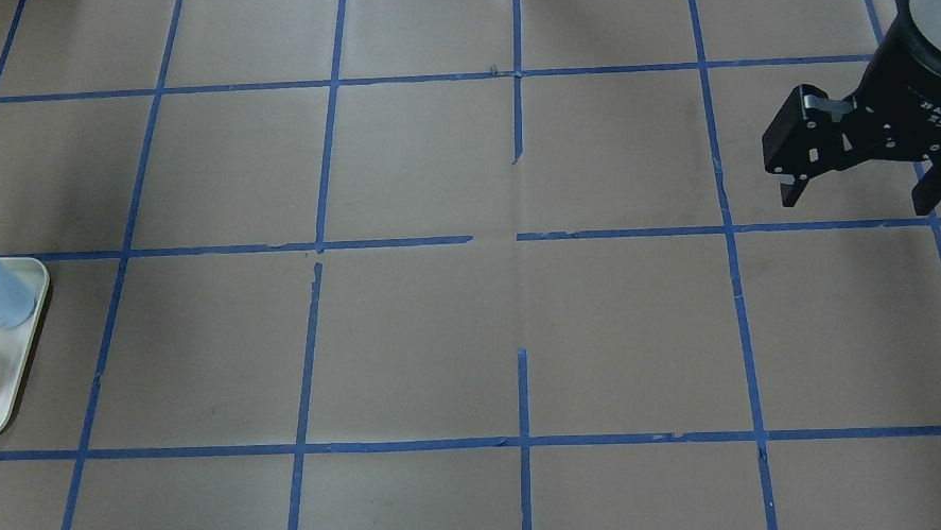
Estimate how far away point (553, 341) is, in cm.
83.1
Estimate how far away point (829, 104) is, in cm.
44.4
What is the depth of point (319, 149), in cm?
95.1
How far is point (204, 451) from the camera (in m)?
0.798
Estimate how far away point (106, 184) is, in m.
0.946
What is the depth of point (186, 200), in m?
0.937
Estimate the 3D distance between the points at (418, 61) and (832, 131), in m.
0.638
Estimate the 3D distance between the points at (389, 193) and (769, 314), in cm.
46.9
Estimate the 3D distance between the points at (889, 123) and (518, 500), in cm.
52.0
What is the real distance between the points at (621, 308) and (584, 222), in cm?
11.6
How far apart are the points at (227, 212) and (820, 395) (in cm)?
72.3
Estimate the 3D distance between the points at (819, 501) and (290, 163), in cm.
72.1
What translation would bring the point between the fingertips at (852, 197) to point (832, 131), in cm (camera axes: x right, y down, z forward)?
-3.7, -3.9, -5.0
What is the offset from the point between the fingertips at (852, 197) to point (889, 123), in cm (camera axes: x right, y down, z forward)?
-3.4, -3.3, -11.6
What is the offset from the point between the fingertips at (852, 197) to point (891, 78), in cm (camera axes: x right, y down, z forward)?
-4.1, -5.4, -13.2
